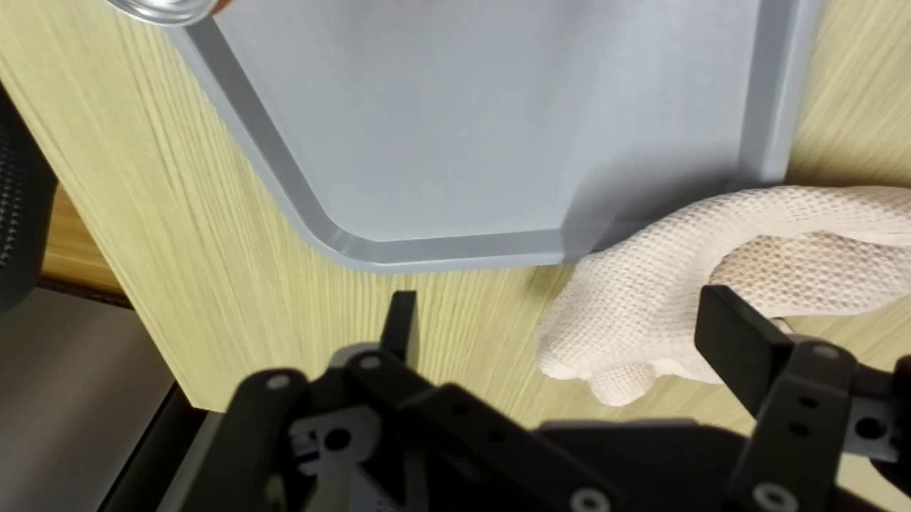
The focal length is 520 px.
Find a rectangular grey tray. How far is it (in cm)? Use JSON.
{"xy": [472, 134], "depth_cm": 30.5}
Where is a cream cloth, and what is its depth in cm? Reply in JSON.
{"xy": [805, 246], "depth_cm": 30.5}
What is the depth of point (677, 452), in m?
0.09
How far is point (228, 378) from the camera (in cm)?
59.9
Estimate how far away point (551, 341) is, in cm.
34.3
